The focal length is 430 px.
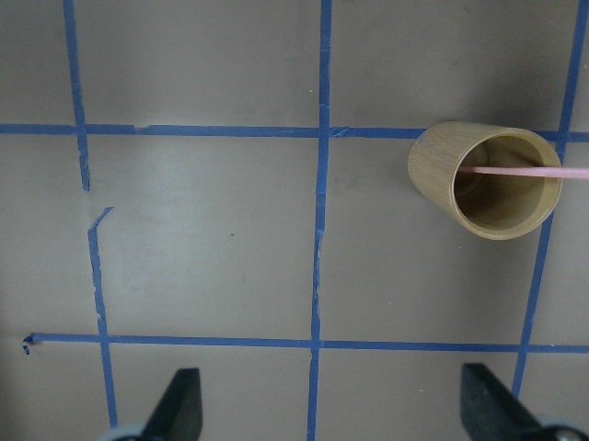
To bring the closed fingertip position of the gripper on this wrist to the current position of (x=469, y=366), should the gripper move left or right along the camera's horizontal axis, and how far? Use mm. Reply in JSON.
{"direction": "right", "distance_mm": 45}

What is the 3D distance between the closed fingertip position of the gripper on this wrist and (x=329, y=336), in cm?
33.9

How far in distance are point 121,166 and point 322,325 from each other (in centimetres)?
27.7

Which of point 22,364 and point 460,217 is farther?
point 22,364

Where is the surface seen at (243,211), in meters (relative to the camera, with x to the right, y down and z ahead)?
(-0.056, -0.009, 0.452)

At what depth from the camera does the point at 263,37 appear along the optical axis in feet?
1.328

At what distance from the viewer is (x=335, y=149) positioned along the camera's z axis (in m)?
0.432

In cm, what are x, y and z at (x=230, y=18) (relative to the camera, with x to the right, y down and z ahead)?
(-6.2, -19.0, 40.1)

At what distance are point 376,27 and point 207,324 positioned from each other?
1.180 ft

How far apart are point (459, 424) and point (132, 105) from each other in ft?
1.706

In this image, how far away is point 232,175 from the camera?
0.442m

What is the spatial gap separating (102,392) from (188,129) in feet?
1.107

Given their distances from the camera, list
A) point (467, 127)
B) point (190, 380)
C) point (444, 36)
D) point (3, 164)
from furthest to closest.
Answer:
1. point (3, 164)
2. point (444, 36)
3. point (467, 127)
4. point (190, 380)

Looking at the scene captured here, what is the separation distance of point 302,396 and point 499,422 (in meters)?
0.425

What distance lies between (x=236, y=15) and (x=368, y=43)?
0.415 ft

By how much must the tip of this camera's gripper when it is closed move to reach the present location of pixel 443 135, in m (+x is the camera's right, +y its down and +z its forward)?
(0.114, -0.131, 0.206)

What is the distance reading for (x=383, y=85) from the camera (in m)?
0.414

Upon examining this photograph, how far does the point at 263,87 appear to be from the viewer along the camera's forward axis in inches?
16.43

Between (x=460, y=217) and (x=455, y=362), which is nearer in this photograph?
(x=460, y=217)

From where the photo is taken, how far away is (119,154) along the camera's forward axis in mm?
438

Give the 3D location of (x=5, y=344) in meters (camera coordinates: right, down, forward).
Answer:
(-0.343, 0.147, 0.502)

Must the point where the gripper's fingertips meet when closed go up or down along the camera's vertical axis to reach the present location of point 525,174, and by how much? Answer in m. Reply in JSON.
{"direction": "up", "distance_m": 0.093}

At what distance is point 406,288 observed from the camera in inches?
18.54

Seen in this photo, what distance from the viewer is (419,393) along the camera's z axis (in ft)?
1.662

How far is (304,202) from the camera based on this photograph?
0.448 m

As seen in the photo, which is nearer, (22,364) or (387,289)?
(387,289)

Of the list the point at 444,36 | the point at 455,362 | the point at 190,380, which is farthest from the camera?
the point at 455,362
